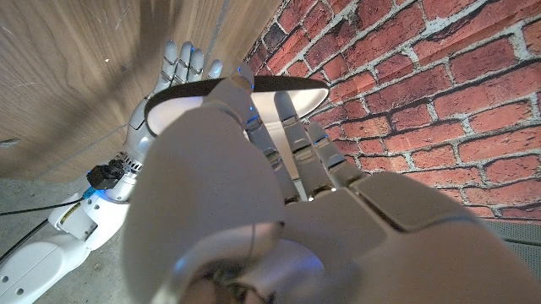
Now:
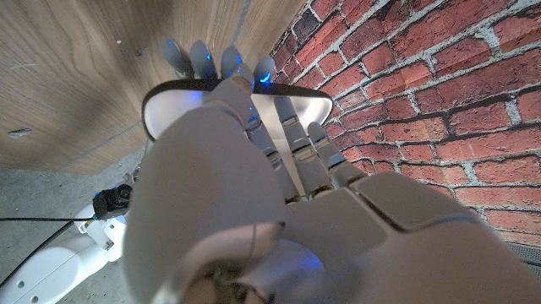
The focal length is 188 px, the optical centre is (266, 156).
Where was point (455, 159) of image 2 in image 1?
[398, 150]
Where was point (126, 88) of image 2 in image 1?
[109, 98]
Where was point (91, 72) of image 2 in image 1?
[80, 86]
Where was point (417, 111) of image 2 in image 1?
[367, 112]
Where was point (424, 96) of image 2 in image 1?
[372, 99]
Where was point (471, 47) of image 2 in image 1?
[400, 61]
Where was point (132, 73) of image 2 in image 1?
[116, 85]
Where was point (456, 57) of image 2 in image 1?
[391, 69]
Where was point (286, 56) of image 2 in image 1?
[258, 63]
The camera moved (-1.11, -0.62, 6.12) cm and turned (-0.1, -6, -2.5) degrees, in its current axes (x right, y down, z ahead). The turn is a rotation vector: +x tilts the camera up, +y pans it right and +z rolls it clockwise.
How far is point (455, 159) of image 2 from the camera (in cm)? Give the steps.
Same point in image 1: (398, 150)
Lens distortion: small
Without the rotation = (398, 150) rotated by (0.1, 6, 2.5) degrees = (430, 156)
Disparity in x = 430 - 455 = -25 px
Pixels from centre = 430 - 266 = 164 px
Depth = (focal length · move right - pixels from centre · move ahead) / disparity = (188 · (-1.11) - 164 · 6.12) / (-25) = (-208.68 - 1003.68) / (-25) = -1212.36 / (-25) = 48.5 cm
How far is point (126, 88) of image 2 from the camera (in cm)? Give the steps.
Same point in image 1: (109, 98)
Lens distortion: small
Without the rotation = (109, 98) rotated by (0.1, 6, 2.5) degrees = (142, 96)
Disparity in x = 142 - 126 = 16 px
Pixels from centre = 142 - 266 = -124 px
Depth = (focal length · move right - pixels from centre · move ahead) / disparity = (188 · (-1.11) - (-124) · 6.12) / 16 = (-208.68 - (-758.88)) / 16 = 550.2 / 16 = 34.4 cm
